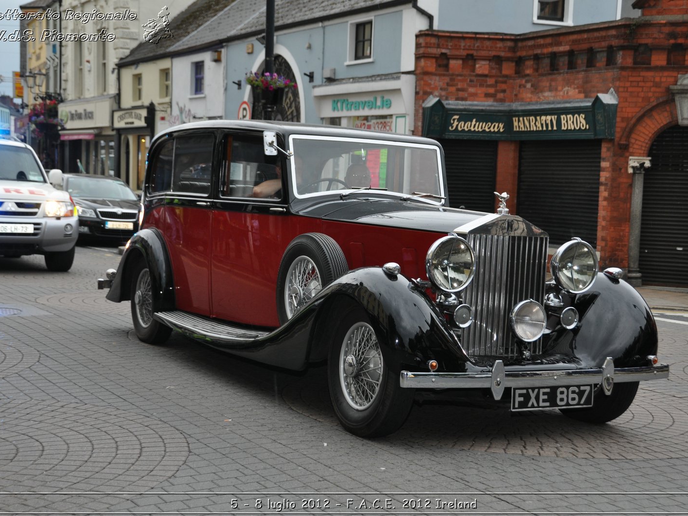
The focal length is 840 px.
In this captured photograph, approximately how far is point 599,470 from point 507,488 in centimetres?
70

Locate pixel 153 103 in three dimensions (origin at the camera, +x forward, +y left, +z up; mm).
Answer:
(31749, 7214, 5872)

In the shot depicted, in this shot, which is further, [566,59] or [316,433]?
[566,59]

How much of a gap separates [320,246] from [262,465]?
172 centimetres

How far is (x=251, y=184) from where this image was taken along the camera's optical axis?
22.0 ft

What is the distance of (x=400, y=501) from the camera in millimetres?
3919

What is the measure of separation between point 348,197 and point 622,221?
36.5 ft

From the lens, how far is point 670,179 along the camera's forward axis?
1567cm

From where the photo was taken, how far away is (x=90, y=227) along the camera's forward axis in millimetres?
18023

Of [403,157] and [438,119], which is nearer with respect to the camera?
[403,157]

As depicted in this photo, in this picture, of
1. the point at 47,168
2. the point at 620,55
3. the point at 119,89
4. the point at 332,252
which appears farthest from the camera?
the point at 47,168

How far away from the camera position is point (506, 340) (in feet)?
17.2

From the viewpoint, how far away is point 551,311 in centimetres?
537

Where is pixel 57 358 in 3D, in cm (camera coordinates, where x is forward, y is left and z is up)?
(697, 238, -83)

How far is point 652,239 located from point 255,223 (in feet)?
37.8

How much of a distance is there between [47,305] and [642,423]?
22.8 feet

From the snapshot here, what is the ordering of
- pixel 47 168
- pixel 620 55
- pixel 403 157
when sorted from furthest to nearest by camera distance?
pixel 47 168 > pixel 620 55 > pixel 403 157

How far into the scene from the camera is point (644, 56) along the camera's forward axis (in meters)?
15.7

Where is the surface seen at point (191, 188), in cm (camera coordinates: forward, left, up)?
(739, 135, 61)

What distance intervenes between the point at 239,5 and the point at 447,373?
91.7 feet

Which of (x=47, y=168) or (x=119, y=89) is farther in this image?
(x=47, y=168)

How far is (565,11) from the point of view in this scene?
2037cm

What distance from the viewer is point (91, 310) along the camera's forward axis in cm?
973
